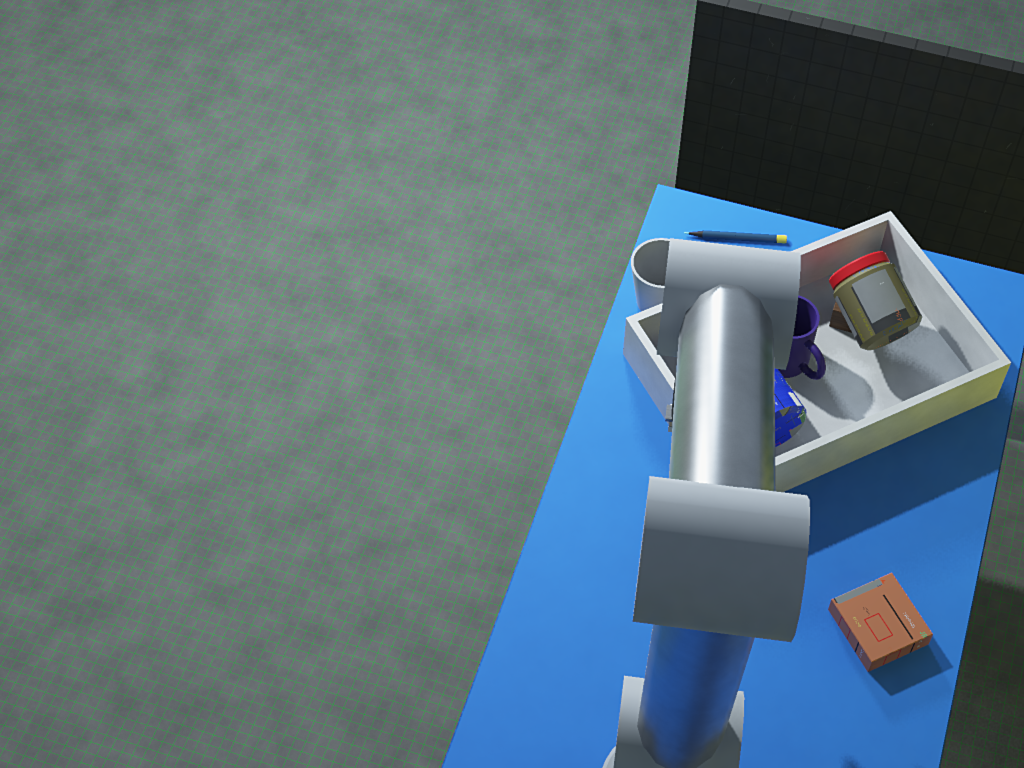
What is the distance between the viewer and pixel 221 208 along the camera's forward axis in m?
3.101

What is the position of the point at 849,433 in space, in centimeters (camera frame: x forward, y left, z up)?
(200.0, -39.1, -5.7)

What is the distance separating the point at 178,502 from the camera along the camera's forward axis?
2759mm

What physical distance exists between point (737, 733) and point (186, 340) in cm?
156.1

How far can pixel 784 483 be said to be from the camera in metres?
2.025

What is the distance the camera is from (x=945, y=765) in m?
2.510

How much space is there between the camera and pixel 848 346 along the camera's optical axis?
84.93 inches

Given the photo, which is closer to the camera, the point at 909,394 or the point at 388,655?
the point at 909,394

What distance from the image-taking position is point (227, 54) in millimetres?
3317

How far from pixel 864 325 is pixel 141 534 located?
1.240m

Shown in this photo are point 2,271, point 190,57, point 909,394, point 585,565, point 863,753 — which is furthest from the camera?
point 190,57

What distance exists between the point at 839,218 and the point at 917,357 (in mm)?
435

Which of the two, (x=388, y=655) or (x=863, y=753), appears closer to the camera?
(x=863, y=753)

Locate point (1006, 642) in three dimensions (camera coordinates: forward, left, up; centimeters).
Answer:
(262.0, -75.0, -39.2)

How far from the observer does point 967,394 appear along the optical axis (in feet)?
6.789

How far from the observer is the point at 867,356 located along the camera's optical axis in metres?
2.149

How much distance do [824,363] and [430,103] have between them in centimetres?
138.3
